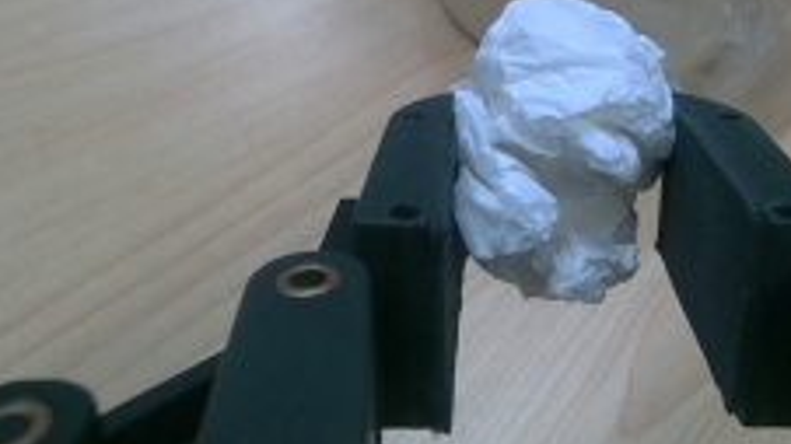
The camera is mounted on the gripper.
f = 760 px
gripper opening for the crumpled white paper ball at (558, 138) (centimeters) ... 2.7
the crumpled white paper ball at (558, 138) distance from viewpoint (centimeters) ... 9.3
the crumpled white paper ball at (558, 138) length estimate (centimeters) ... 4.0
